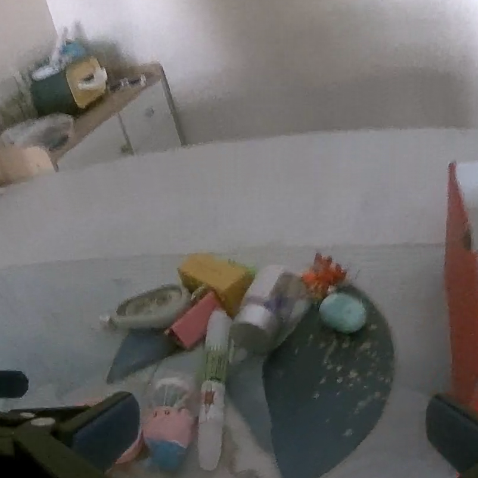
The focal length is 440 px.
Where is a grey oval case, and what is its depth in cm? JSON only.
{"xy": [148, 308], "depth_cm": 38.4}
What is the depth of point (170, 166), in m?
0.671
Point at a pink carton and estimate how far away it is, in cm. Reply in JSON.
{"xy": [194, 327], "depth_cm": 34.6}
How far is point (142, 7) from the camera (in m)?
0.963
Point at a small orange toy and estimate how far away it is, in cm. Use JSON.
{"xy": [325, 271], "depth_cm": 36.5}
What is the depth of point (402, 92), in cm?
109.1
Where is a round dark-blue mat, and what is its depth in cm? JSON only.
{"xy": [340, 364], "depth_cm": 31.6}
